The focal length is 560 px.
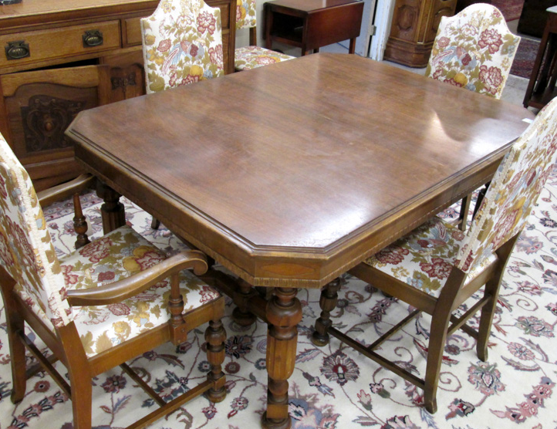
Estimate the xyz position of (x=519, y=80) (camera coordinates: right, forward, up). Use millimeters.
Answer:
(1986, 4671, 1104)

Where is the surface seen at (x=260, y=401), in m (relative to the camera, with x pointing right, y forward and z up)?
(-0.06, 1.79, -0.60)

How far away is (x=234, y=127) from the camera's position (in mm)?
1822

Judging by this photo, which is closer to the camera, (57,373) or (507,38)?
(57,373)

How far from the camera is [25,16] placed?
2.26 m

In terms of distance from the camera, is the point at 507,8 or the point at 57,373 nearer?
the point at 57,373

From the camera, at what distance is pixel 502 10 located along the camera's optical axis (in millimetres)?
6590

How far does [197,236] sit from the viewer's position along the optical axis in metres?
1.40

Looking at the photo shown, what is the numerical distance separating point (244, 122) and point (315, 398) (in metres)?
0.94

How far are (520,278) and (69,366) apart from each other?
6.34ft

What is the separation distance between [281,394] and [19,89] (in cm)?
174

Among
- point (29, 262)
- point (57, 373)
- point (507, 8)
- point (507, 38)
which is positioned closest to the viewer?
point (29, 262)

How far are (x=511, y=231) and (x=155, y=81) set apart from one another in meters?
1.44

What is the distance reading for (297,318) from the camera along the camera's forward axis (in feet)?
4.89

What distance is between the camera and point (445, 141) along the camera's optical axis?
71.4 inches

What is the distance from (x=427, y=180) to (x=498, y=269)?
474 millimetres

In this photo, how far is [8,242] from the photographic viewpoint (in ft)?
4.02

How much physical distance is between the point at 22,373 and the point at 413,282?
1223 mm

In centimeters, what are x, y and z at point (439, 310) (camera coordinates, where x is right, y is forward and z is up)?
(47, 166, -28)

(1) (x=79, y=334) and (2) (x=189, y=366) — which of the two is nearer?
(1) (x=79, y=334)

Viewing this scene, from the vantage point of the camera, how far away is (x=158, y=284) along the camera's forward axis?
61.7 inches

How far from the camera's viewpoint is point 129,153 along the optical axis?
5.32 feet

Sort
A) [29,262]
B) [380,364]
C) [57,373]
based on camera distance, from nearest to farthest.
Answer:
1. [29,262]
2. [57,373]
3. [380,364]
